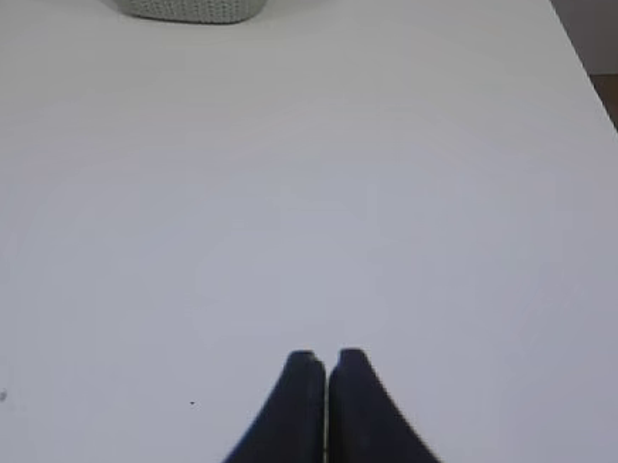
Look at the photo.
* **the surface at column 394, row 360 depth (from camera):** 14.5 inches.
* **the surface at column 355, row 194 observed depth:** 17.5 inches.
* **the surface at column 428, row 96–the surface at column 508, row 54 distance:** 3.4 inches.
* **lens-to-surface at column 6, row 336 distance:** 14.7 inches.
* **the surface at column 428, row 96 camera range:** 20.0 inches.
